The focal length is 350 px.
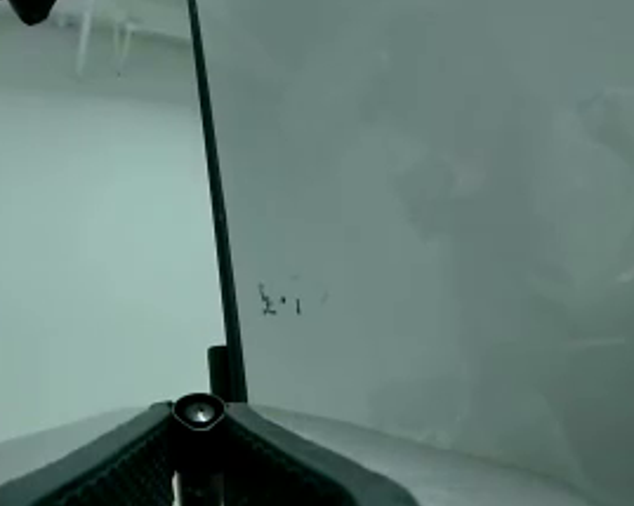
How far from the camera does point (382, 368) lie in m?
0.188

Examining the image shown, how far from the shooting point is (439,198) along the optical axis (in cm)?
17.5

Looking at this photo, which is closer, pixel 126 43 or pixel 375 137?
pixel 375 137

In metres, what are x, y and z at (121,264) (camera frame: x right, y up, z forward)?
(-0.918, -0.070, 1.521)

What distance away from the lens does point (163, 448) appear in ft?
0.311

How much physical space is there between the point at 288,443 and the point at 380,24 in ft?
0.732

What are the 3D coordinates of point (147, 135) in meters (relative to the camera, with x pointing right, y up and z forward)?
(-0.987, 0.715, 1.887)

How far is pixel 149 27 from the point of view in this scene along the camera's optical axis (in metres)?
1.962

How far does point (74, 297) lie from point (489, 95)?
165.2 cm

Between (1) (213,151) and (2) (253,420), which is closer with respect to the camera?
(2) (253,420)

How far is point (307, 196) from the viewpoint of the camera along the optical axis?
9.53 inches

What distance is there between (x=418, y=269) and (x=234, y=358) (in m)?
0.172

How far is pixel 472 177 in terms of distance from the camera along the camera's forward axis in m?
0.163

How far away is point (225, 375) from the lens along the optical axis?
0.283 metres

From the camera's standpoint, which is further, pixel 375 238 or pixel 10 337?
pixel 10 337

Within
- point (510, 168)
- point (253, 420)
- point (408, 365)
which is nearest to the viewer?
point (253, 420)

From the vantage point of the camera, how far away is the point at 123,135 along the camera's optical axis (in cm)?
179.3

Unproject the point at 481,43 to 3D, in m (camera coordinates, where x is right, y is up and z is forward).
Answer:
(0.084, 0.095, 0.158)

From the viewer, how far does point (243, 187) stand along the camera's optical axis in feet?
0.986

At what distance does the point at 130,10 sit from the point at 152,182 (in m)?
1.293

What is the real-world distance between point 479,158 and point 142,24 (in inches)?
102.61

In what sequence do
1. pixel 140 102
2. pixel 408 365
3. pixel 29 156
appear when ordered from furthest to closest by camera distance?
pixel 140 102, pixel 29 156, pixel 408 365

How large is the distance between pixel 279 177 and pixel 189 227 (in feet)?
5.553
